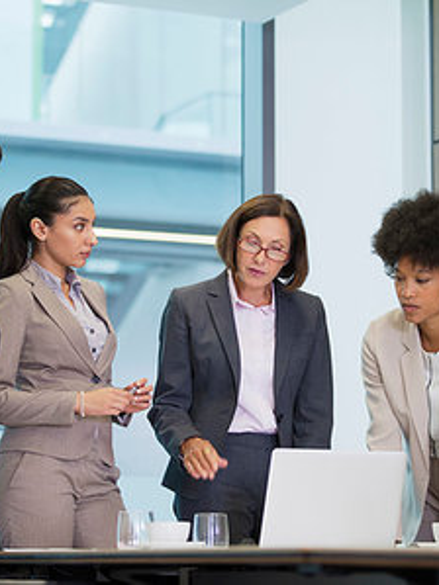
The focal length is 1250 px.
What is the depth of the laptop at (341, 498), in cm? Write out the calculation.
Opposite edges: (265, 497), (402, 497)
Real span ~ 28.2 cm
Apparent span = 402 - 265 = 137 px
Distance from the camera = focal length * real span / apparent span = 1250 * 28.2 / 137 = 257.3 cm
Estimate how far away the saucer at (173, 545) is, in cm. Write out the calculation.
Opposite edges: (148, 545), (205, 545)
Real span ~ 12.7 cm
Apparent span = 205 - 148 = 57 px
Distance from the camera = focal length * real span / apparent span = 1250 * 12.7 / 57 = 278.5 cm
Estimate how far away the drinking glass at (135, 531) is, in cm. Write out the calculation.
Opposite edges: (133, 511), (133, 547)
Real span ~ 8.1 cm
Apparent span = 547 - 511 = 36 px
Distance from the camera = focal length * real span / apparent span = 1250 * 8.1 / 36 = 281.2 cm
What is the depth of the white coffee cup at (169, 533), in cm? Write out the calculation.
Opposite edges: (148, 533), (190, 533)
Real span ~ 9.7 cm
Apparent span = 190 - 148 = 42 px
Distance from the camera = focal length * real span / apparent span = 1250 * 9.7 / 42 = 288.7 cm
